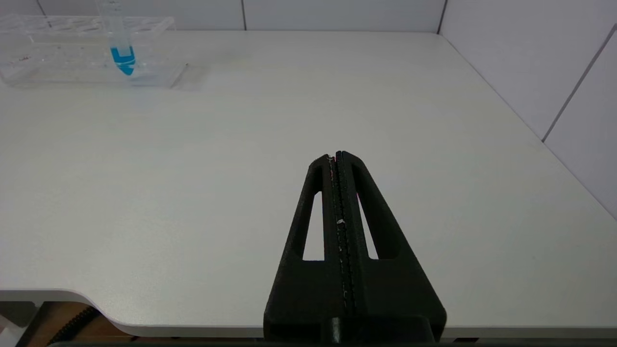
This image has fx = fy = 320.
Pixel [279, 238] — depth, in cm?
29.0 centimeters
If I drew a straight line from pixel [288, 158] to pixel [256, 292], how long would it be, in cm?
16.9 centimeters
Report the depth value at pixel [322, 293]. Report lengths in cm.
7.1 centimeters
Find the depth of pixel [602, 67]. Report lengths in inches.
13.0 inches
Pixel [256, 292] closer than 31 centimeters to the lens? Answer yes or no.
yes
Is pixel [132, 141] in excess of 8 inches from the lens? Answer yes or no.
yes
